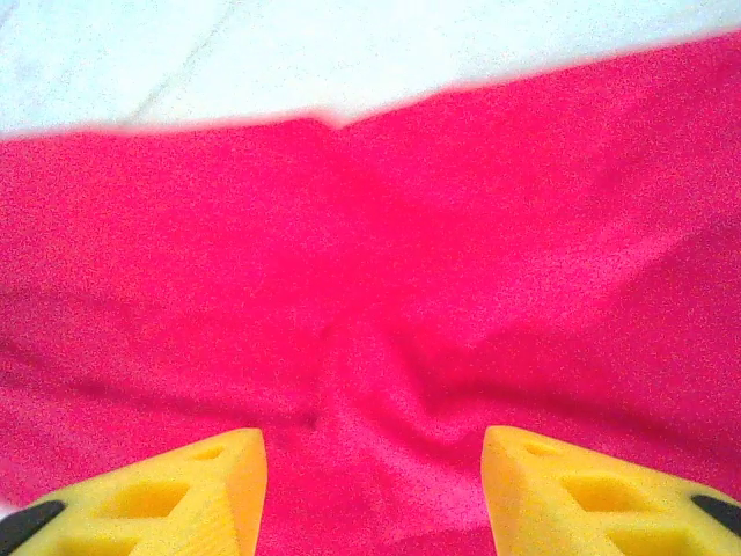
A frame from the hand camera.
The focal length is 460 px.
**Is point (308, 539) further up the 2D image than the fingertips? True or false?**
false

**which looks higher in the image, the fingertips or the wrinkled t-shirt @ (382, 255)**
the wrinkled t-shirt @ (382, 255)

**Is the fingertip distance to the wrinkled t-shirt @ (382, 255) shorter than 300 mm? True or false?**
true

